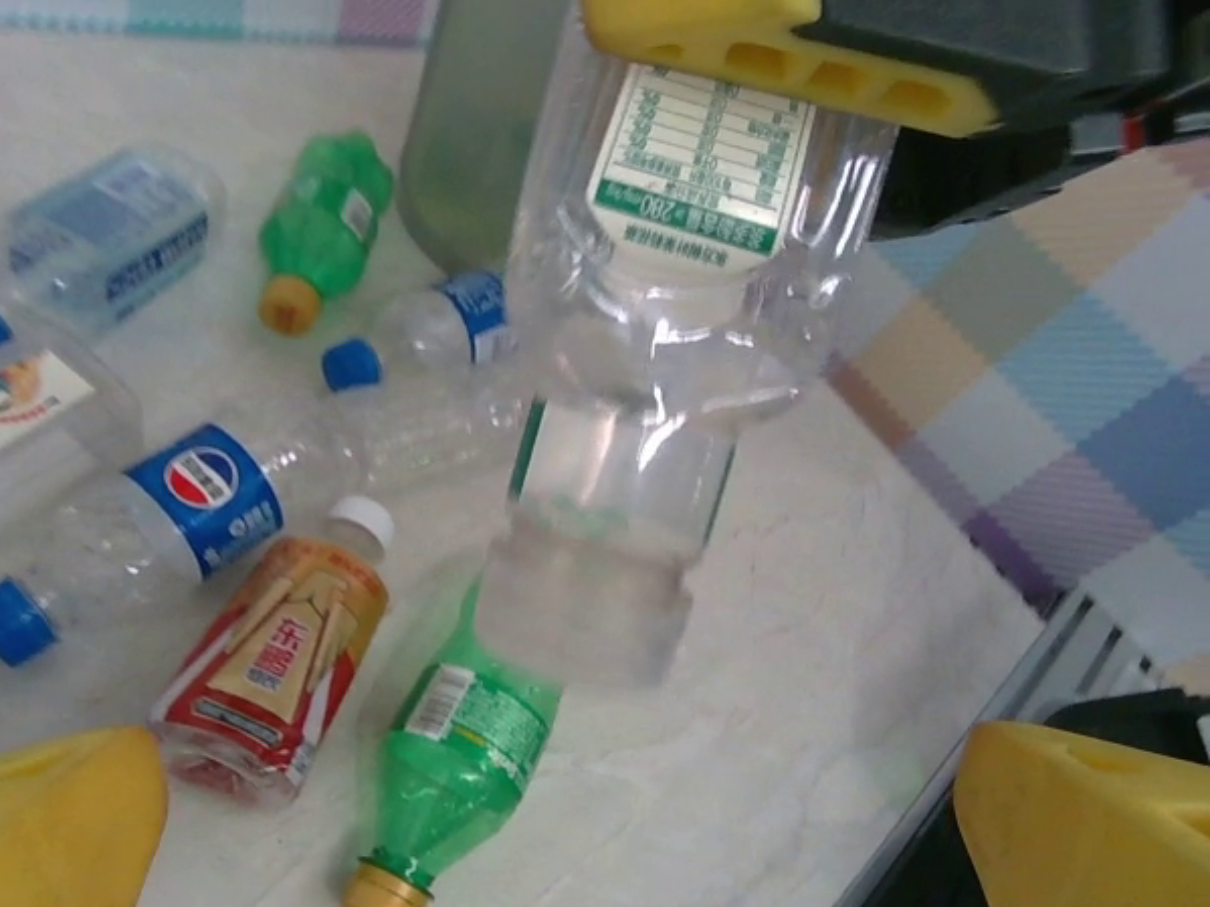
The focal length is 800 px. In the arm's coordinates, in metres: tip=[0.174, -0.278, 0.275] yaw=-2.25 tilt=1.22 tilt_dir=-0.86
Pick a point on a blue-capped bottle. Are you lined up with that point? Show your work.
Blue-capped bottle: pixel (449, 326)
Going straight down, the gripper lands: below the picture
Error right in the picture ≈ 0.027 m
Error up in the picture ≈ 0.316 m
Picture right, in the arm's axes = (cos(yaw), sin(yaw)) = (cos(-2.25), sin(-2.25)) = (-0.628, -0.778)
Picture up, in the arm's axes = (-sin(yaw), cos(yaw)) = (0.778, -0.628)
Move = error right × picture right + error up × picture up = 0.027 × (-0.628, -0.778) + 0.316 × (0.778, -0.628) = (0.229, -0.219) m
Goal = tip + move = (0.174, -0.278) + (0.229, -0.219) = (0.403, -0.497) m
Distance to move = √(0.229² + (-0.219)²) = 0.317 m
Lined up (within 0.02 m)? 0.317 ≥ 0.02, so no
